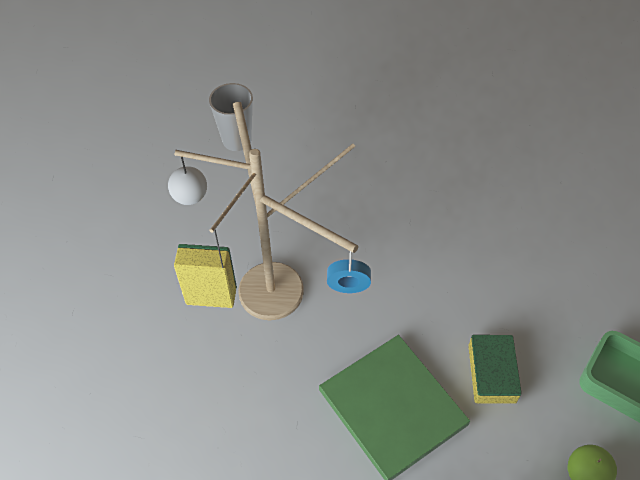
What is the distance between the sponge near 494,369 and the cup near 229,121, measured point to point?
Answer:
1.9 ft
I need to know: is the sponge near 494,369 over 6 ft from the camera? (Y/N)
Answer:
N
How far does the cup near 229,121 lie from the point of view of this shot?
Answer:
4.0 ft
